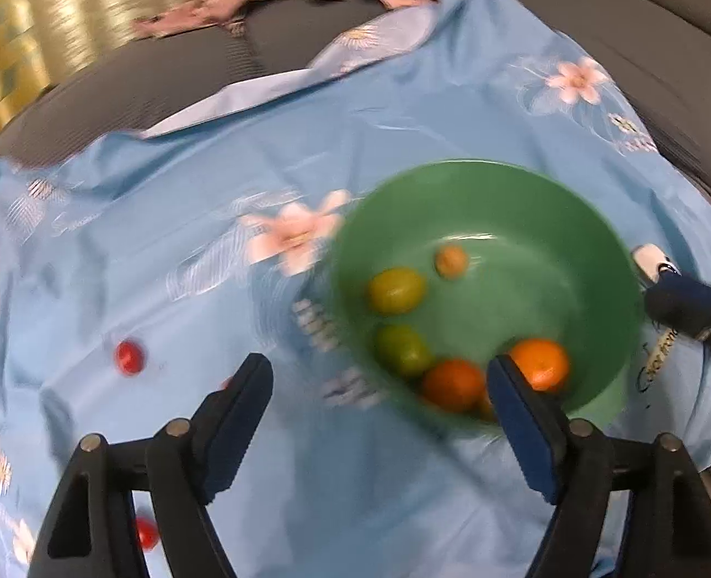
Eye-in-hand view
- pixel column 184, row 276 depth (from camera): 10.7 in
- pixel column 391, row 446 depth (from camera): 7.2 in
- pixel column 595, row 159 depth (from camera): 14.6 in
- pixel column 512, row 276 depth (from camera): 10.4 in
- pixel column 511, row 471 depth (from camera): 7.0 in
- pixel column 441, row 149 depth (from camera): 15.2 in
